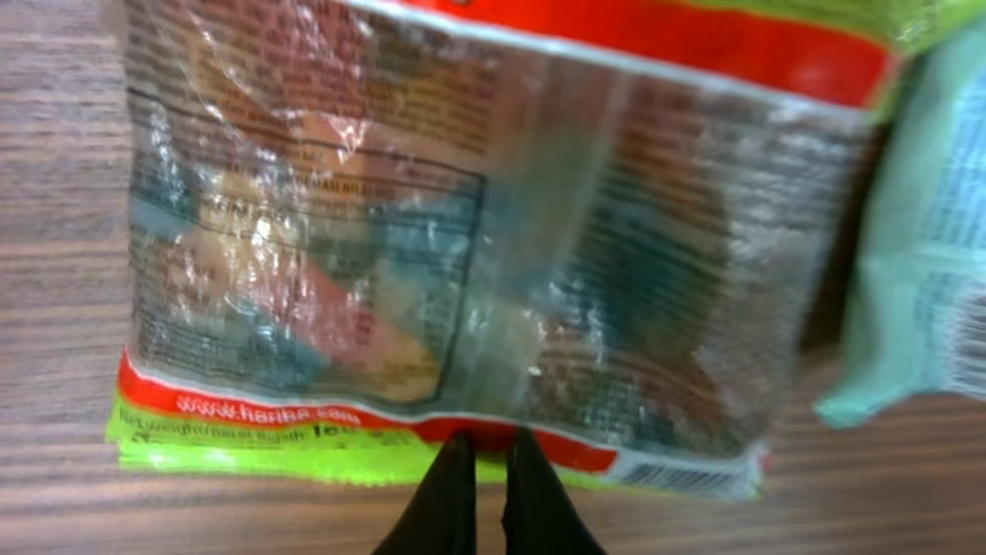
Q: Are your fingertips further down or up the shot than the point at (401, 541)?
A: In the shot, the fingertips appear further up.
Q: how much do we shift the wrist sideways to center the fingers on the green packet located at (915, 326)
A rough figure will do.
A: Best guess: 9 cm to the right.
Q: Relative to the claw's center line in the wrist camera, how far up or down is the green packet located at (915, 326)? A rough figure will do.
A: Roughly 2 cm up.
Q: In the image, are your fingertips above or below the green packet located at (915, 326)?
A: In the image, the fingertips are below the green packet located at (915, 326).
